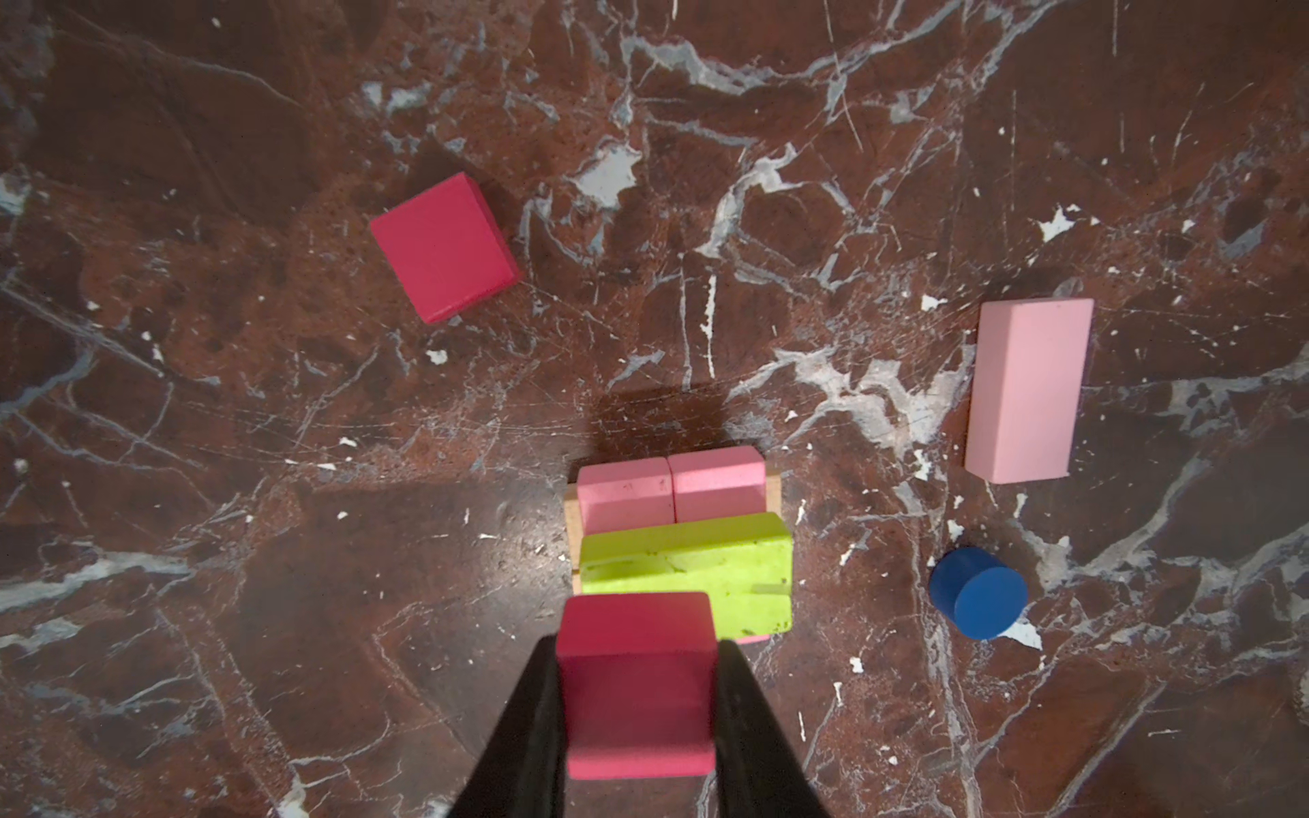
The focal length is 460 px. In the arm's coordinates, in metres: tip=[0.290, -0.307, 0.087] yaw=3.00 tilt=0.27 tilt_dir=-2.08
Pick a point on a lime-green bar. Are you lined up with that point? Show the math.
Lime-green bar: pixel (686, 574)
Going straight down, the gripper lands at: (647, 673)
Error right in the picture ≈ 0.014 m
Error up in the picture ≈ 0.000 m
Picture right, in the arm's axes = (cos(yaw), sin(yaw)) = (cos(3.00), sin(3.00)) = (-0.990, 0.141)
Picture up, in the arm's axes = (-sin(yaw), cos(yaw)) = (-0.141, -0.990)
Move = error right × picture right + error up × picture up = 0.014 × (-0.990, 0.141) + 0.000 × (-0.141, -0.990) = (-0.014, 0.002) m
New position = tip + move = (0.290, -0.307) + (-0.014, 0.002) = (0.276, -0.305) m
Distance to move = √((-0.014)² + 0.002²) = 0.014 m
Lined up (within 0.02 m)? 0.014 < 0.02, so yes
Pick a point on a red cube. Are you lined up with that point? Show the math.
Red cube: pixel (638, 680)
Going straight down, the gripper lands at: (647, 673)
Error right in the picture ≈ -0.003 m
Error up in the picture ≈ 0.006 m
Picture right, in the arm's axes = (cos(yaw), sin(yaw)) = (cos(3.00), sin(3.00)) = (-0.990, 0.141)
Picture up, in the arm's axes = (-sin(yaw), cos(yaw)) = (-0.141, -0.990)
Move = error right × picture right + error up × picture up = -0.003 × (-0.990, 0.141) + 0.006 × (-0.141, -0.990) = (0.002, -0.006) m
New position = tip + move = (0.290, -0.307) + (0.002, -0.006) = (0.292, -0.313) m
Distance to move = √(0.002² + (-0.006)²) = 0.006 m
Lined up (within 0.02 m)? 0.006 < 0.02, so yes
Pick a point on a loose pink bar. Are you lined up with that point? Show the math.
Loose pink bar: pixel (1027, 389)
Going straight down, the gripper lands at: (647, 673)
Error right in the picture ≈ 0.138 m
Error up in the picture ≈ 0.042 m
Picture right, in the arm's axes = (cos(yaw), sin(yaw)) = (cos(3.00), sin(3.00)) = (-0.990, 0.141)
Picture up, in the arm's axes = (-sin(yaw), cos(yaw)) = (-0.141, -0.990)
Move = error right × picture right + error up × picture up = 0.138 × (-0.990, 0.141) + 0.042 × (-0.141, -0.990) = (-0.143, -0.022) m
New position = tip + move = (0.290, -0.307) + (-0.143, -0.022) = (0.147, -0.329) m
Distance to move = √((-0.143)² + (-0.022)²) = 0.145 m
Lined up (within 0.02 m)? 0.145 ≥ 0.02, so no
